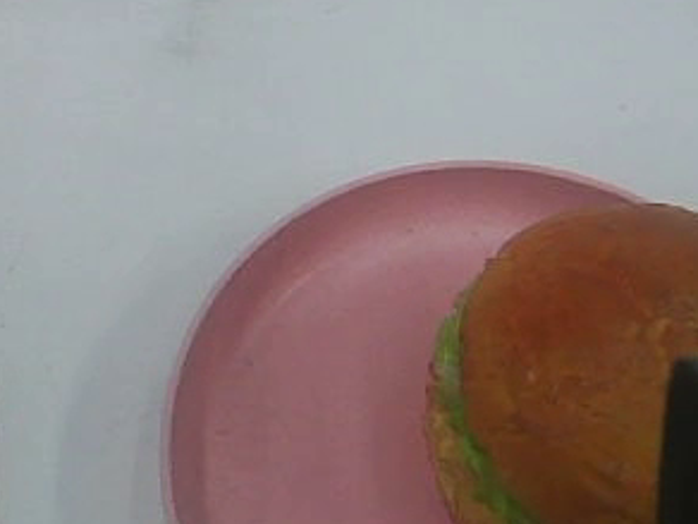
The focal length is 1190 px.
Operator: Does the pink plate at pixel (309, 489) lie beyond 490 millimetres of the camera?
A. No B. Yes
Robot: A
Operator: The point at (531, 508) vs the point at (350, 443), which is nearer the lens?
A. the point at (531, 508) B. the point at (350, 443)
Robot: A
Operator: distance camera the point at (323, 37)
A. 506 millimetres B. 349 millimetres C. 240 millimetres
Robot: A
Operator: Please report the distance between the lens and the point at (639, 149).
A. 1715 millimetres B. 476 millimetres C. 3256 millimetres D. 903 millimetres
Robot: B
Operator: Work out how far the point at (108, 333) is from the camera's viewpoint.
A. 416 millimetres B. 208 millimetres
Robot: A
Operator: the camera and the point at (629, 348) less than 400 millimetres apart?
A. Yes B. No
Robot: A
Operator: how far is the pink plate at pixel (309, 489) from the point at (629, 348) in real life
A. 121 millimetres B. 224 millimetres C. 66 millimetres D. 36 millimetres
Robot: A
Operator: how far the point at (531, 508) from the point at (108, 333)
A. 169 millimetres B. 549 millimetres C. 988 millimetres D. 305 millimetres
Robot: A
